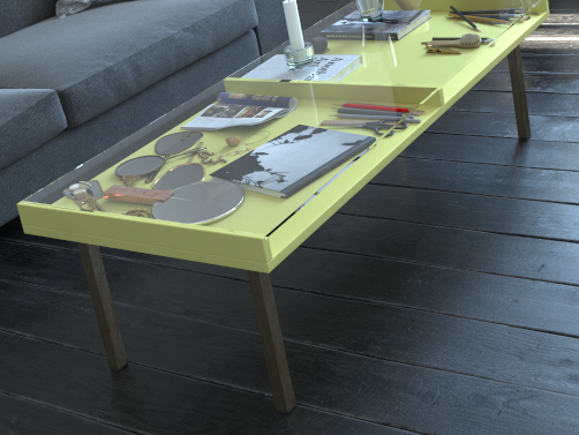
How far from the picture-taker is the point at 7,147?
2.72 meters

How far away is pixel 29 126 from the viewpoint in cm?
277

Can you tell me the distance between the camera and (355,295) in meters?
2.29

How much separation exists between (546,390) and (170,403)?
712 millimetres

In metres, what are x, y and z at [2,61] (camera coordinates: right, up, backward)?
(-0.90, 0.48, -3.18)

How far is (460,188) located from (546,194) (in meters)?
0.23

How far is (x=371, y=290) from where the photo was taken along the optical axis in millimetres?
2302

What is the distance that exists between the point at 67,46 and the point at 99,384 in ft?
4.39

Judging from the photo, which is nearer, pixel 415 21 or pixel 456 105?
pixel 456 105

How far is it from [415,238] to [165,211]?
8903 mm

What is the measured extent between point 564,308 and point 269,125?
916 cm

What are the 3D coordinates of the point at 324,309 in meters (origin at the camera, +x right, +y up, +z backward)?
(0.08, -0.19, -2.27)

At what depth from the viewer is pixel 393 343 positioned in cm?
211

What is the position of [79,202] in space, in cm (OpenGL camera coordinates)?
(-232, 18, -1147)

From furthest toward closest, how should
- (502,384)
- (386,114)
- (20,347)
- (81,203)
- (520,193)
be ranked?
(81,203)
(386,114)
(520,193)
(20,347)
(502,384)

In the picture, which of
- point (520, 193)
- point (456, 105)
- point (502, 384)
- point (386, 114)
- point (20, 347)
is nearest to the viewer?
point (502, 384)

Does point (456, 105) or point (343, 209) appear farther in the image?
point (456, 105)

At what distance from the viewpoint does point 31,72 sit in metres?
3.03

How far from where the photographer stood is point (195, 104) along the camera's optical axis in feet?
39.7

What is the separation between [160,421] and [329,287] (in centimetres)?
51

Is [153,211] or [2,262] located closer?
[2,262]

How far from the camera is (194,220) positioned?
11118 mm

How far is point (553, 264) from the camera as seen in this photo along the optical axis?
2.25 m
